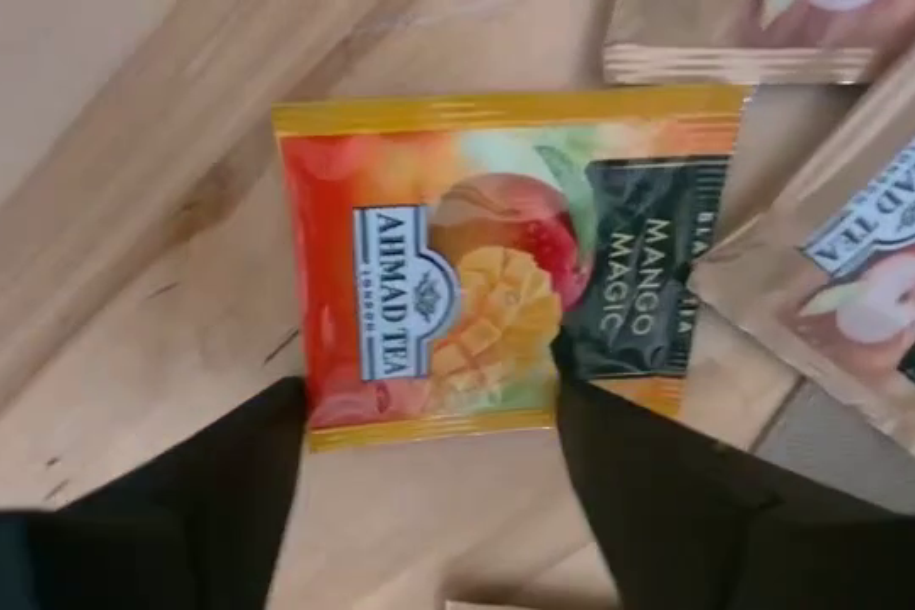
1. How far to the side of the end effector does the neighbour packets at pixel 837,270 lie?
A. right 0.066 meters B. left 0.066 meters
A
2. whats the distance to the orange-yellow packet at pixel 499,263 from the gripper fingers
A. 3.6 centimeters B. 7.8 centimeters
A
